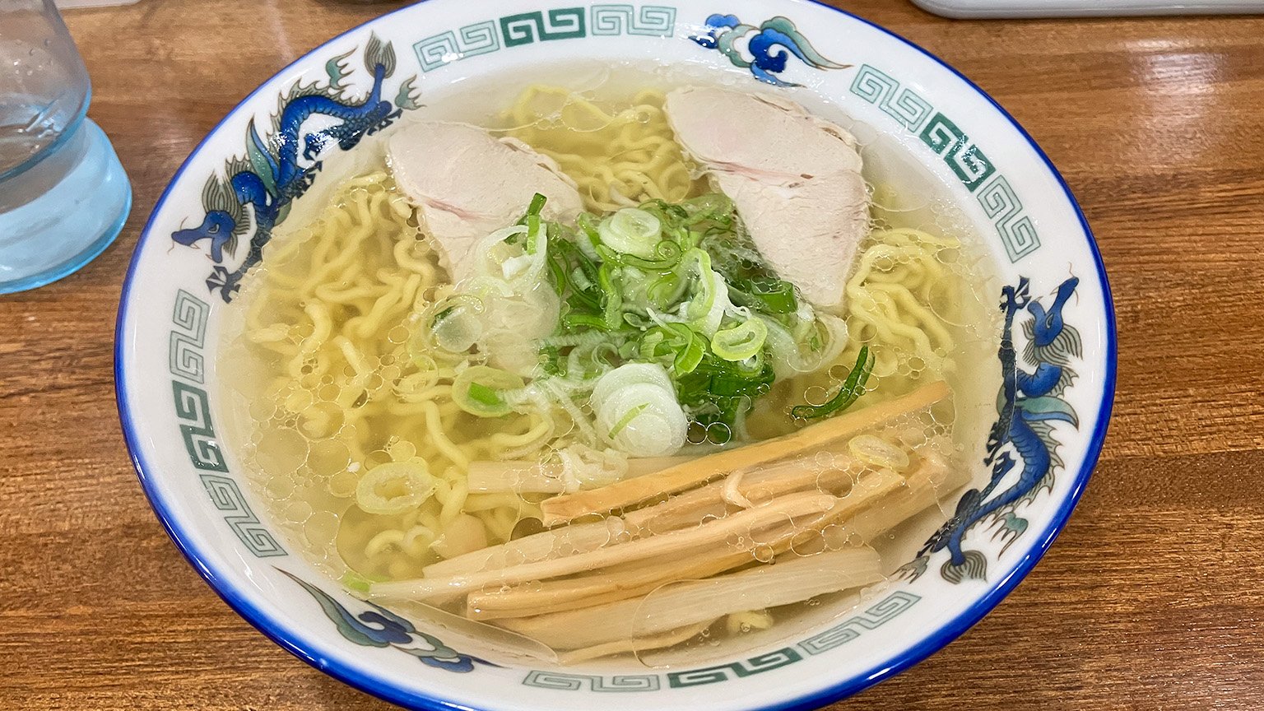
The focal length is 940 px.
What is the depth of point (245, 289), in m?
0.206
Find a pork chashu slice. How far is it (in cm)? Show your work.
Location: (782, 181)
Edges: (703, 87), (849, 270)
Span in the image = sqrt((849 - 703)^2 + (270 - 87)^2) = 234 px
Physical span: about 5.7 cm
Distance = focal length * physical span / span in the image = 940 * 5.7 / 234 = 22.9 cm
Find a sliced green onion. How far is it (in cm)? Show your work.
Location: (842, 392)
Edges: (796, 419), (872, 363)
Span in the image = sqrt((872 - 796)^2 + (419 - 363)^2) = 94 px
Physical span: about 1.9 cm
Distance = focal length * physical span / span in the image = 940 * 1.9 / 94 = 19.0 cm
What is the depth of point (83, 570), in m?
0.180
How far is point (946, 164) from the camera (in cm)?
21.7
